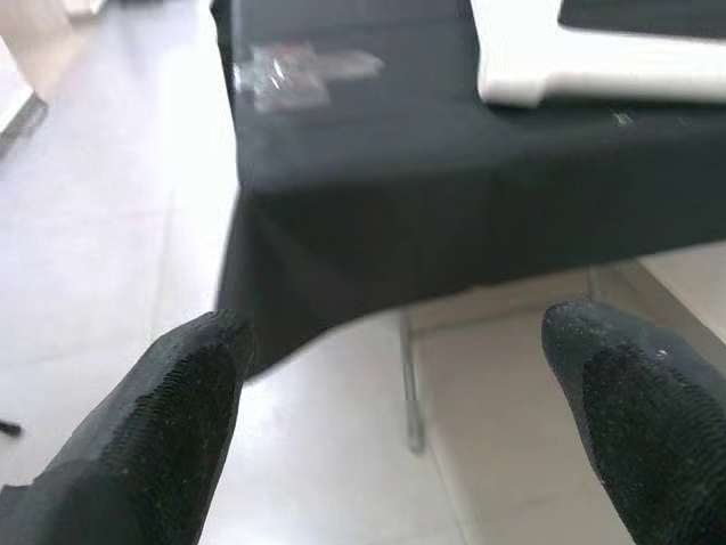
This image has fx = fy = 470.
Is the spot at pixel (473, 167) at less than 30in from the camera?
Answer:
yes
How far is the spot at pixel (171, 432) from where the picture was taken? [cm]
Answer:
6.7
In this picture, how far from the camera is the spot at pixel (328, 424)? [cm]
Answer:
93.0
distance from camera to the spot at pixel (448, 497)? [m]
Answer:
0.825
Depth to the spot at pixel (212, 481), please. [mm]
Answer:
79
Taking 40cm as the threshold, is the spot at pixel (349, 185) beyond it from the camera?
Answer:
no
